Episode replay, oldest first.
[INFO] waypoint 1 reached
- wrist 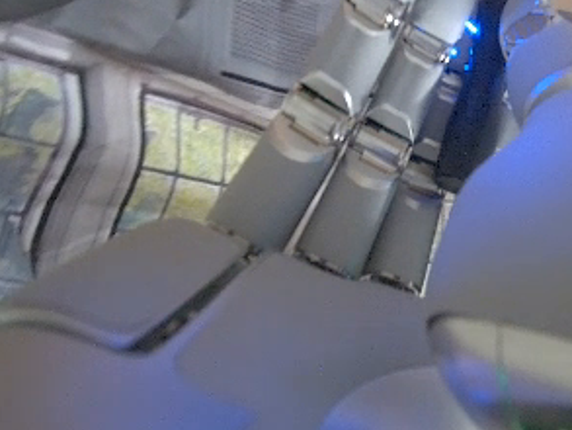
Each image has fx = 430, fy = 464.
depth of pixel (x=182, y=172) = 58 cm
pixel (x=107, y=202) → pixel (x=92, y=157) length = 6 cm
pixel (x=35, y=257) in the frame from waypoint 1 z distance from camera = 56 cm
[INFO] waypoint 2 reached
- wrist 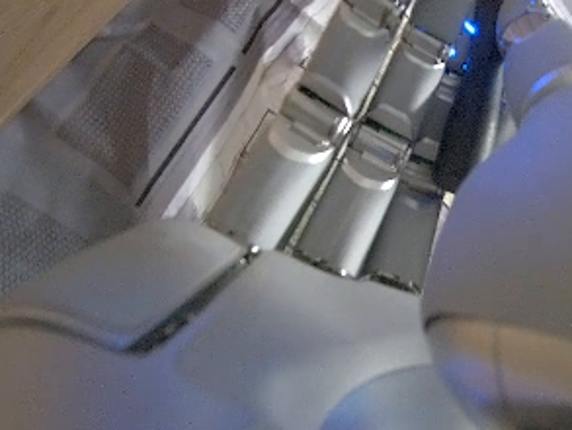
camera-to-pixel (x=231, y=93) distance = 57 cm
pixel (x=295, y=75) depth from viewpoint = 55 cm
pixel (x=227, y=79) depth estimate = 57 cm
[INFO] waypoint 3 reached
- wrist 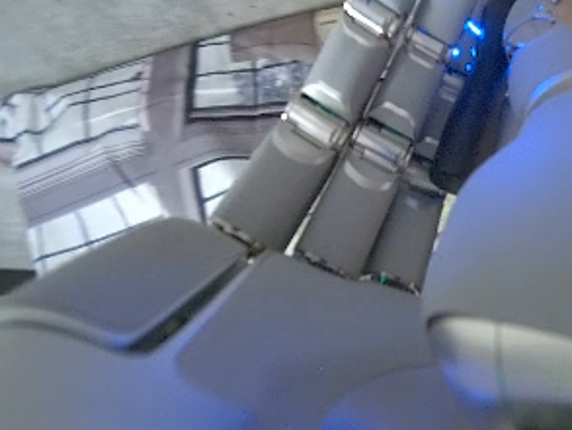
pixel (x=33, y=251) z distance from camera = 75 cm
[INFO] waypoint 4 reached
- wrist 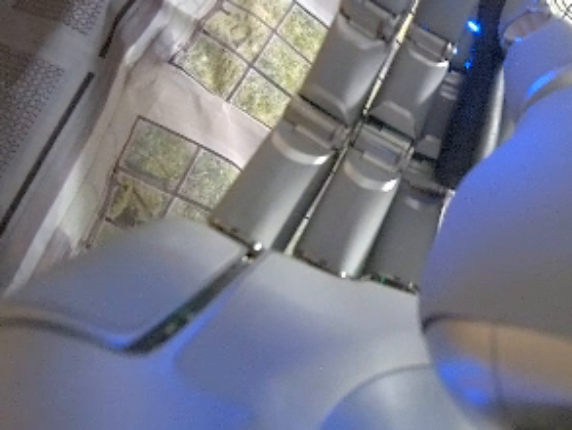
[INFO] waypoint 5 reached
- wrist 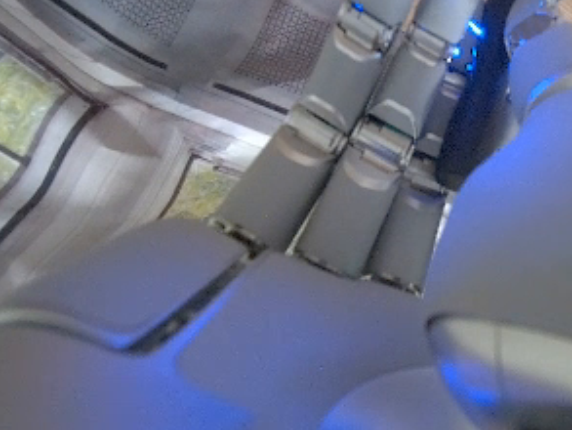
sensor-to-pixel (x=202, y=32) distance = 49 cm
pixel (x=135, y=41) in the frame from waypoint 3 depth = 73 cm
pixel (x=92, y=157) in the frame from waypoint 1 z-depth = 59 cm
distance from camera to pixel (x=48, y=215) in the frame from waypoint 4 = 55 cm
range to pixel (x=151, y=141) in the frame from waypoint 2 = 57 cm
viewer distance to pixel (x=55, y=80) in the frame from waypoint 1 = 58 cm
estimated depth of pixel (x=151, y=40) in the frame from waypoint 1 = 59 cm
